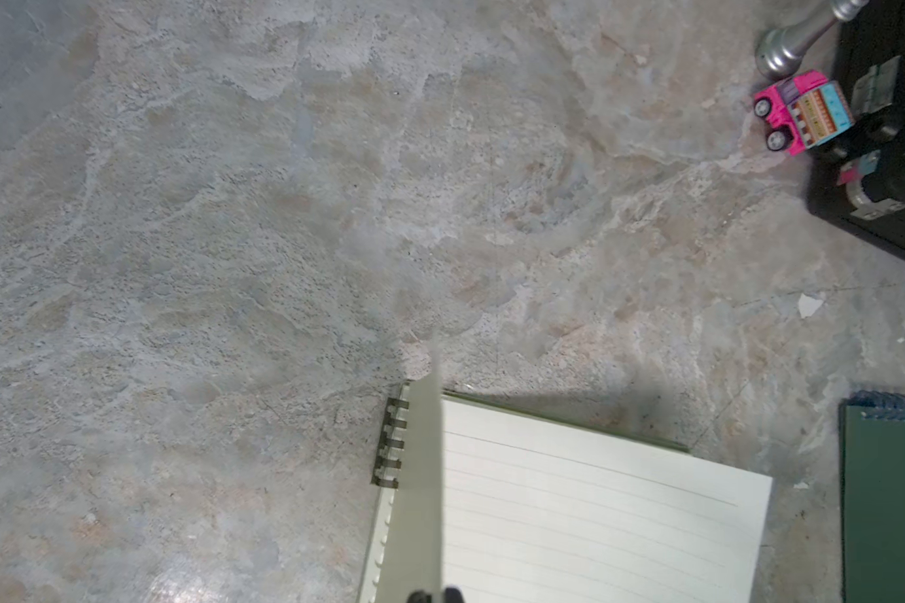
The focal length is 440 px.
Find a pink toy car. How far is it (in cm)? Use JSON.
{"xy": [802, 106], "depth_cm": 27.5}
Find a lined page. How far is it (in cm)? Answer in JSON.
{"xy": [601, 534], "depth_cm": 23.9}
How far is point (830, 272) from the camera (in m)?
0.30
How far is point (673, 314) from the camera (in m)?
0.28
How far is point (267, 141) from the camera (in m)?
0.24
